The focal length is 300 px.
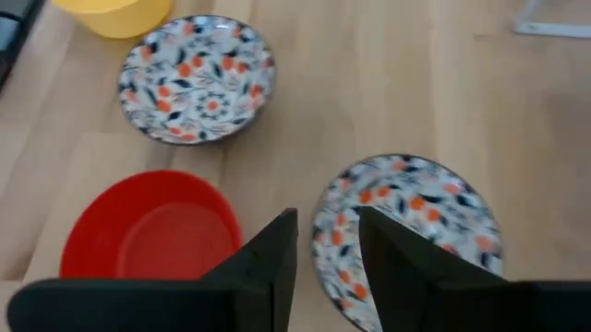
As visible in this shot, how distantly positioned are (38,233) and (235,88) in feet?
0.667

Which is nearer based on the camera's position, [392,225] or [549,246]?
[392,225]

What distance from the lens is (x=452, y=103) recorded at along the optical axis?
0.940ft

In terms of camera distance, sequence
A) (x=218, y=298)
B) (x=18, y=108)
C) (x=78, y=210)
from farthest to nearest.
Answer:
(x=18, y=108) → (x=78, y=210) → (x=218, y=298)

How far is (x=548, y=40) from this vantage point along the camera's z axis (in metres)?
0.313

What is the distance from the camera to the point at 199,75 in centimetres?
27.9

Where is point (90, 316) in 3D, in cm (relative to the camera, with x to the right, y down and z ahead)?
(-2.5, 1.8, 3.6)

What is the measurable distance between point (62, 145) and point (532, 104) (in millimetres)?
442

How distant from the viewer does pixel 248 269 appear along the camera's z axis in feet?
0.203

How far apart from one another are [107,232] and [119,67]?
0.567ft

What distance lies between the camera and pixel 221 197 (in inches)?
8.13

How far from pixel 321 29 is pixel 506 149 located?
0.706 feet

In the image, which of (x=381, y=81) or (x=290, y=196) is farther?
(x=381, y=81)

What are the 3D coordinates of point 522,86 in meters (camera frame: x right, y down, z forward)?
(0.222, -0.081, 0.294)

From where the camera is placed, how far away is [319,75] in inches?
11.70

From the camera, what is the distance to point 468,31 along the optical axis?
31.7 cm

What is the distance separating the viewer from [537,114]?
0.283 metres

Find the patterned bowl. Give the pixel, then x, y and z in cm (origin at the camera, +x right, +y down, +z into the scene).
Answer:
(417, 203), at (9.2, 2.7, 22.9)
